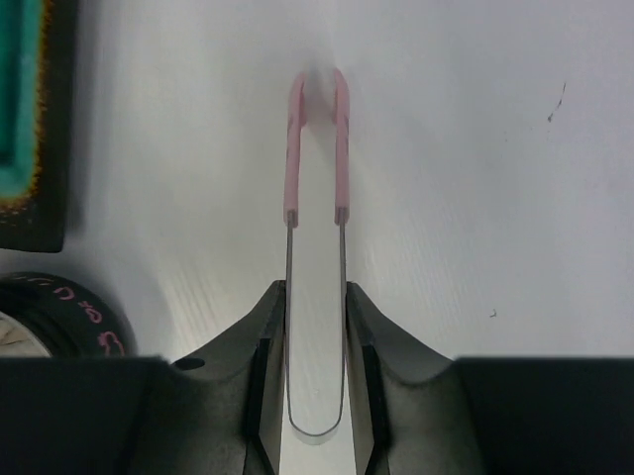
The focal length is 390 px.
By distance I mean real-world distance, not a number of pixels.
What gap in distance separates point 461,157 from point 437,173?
17 mm

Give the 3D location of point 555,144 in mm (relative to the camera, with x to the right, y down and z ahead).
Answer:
(138, -57, 227)

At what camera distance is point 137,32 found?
0.218m

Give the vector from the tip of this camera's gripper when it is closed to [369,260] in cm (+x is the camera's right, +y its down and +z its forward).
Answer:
(3.1, -0.8, 8.3)

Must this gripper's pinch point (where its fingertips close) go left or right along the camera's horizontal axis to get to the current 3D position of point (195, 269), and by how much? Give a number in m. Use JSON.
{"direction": "left", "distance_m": 0.073}

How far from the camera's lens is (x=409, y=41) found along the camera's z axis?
220 millimetres

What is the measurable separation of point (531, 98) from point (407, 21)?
0.278 feet

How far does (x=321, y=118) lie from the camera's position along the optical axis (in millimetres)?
224

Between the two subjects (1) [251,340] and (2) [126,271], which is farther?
(2) [126,271]

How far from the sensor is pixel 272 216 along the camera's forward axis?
229 mm

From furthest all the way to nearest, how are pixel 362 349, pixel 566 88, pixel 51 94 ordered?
1. pixel 566 88
2. pixel 51 94
3. pixel 362 349

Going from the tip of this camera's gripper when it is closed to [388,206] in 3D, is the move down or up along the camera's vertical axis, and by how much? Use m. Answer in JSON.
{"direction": "up", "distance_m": 0.040}

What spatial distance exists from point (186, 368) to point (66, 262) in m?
0.205

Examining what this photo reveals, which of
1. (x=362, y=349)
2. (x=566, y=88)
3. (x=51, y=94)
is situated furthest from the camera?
(x=566, y=88)

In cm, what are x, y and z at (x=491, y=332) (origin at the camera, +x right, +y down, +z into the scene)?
(10.5, 5.6, 23.8)

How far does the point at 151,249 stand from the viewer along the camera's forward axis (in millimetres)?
230

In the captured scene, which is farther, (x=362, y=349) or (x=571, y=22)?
(x=571, y=22)

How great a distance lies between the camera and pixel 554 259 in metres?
0.234

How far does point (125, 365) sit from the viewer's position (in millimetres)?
34

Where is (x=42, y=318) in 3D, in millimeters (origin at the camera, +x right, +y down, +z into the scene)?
(-131, 36, 180)

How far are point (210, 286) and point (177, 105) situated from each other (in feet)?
0.352

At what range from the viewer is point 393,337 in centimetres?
9.1

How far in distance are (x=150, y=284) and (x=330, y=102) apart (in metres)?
0.152

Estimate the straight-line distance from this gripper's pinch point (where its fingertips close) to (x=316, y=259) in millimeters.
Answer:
83

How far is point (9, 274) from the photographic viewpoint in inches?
8.64

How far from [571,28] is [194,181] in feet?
0.771

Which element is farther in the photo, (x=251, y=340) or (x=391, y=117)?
(x=391, y=117)
